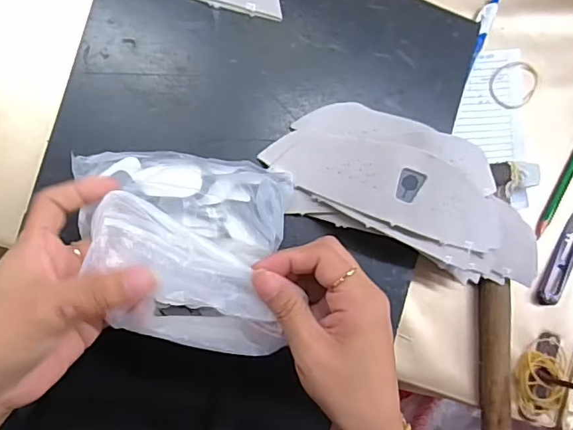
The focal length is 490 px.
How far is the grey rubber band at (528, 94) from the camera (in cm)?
43.5
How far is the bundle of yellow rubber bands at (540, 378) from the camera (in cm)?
44.1
